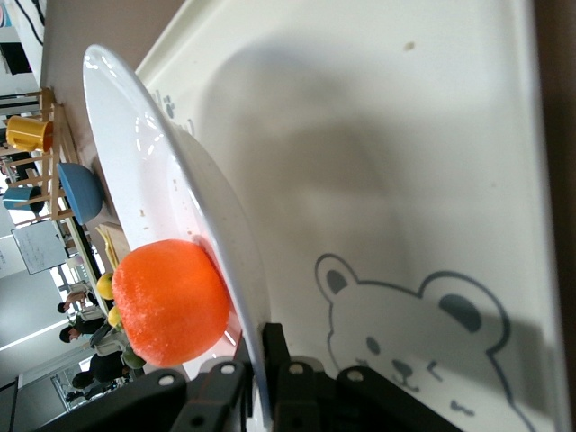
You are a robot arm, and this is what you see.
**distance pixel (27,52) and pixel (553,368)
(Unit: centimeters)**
Somewhere around 119.5cm.

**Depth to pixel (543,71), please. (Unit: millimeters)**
It's roughly 93mm from the lens.

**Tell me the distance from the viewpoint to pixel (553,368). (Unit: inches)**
4.4in, roughly.

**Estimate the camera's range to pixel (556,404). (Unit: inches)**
I'd estimate 4.6in.

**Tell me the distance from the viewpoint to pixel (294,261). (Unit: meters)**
0.215m from the camera.

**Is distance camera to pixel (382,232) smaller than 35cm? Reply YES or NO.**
YES

